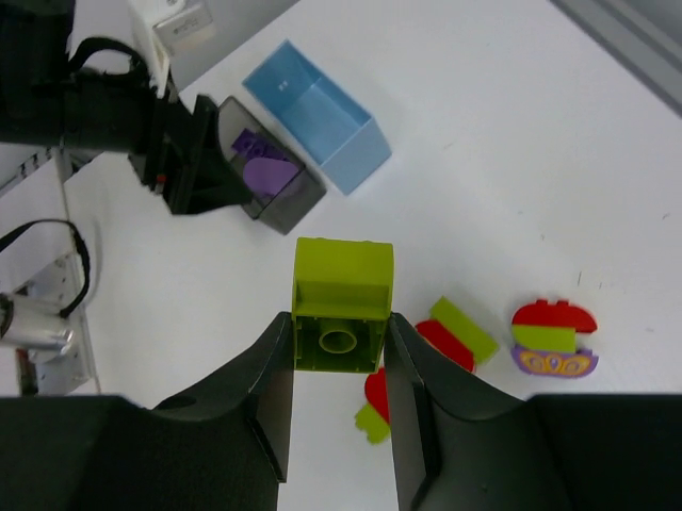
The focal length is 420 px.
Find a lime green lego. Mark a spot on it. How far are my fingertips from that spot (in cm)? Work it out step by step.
Where the fingertips would meet: at (340, 321), depth ≈ 14.9 cm
Lime green lego: at (342, 277), depth ≈ 13.2 cm
Forward = object depth - fingertip depth = 13.2 - 14.9 = -1.7 cm
Right of the fingertips ≈ 0.1 cm
Down from the fingertips ≈ -1.6 cm
Distance = √(forward² + right² + down²) = √((-1.7)² + 0.1² + (-1.6)²) = 2.3 cm
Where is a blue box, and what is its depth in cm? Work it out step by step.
Location: (313, 106)
Edge pixels: (268, 57), (373, 171)
Size in the image = √((373 - 268)² + (171 - 57)²) = 155 px
Actual size ≈ 18.1 cm
Distance = focal length · actual size / size in the image = 420 · 18.1 / 155 = 49.0 cm
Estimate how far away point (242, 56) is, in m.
0.606
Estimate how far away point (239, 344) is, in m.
0.471
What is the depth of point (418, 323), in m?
0.375
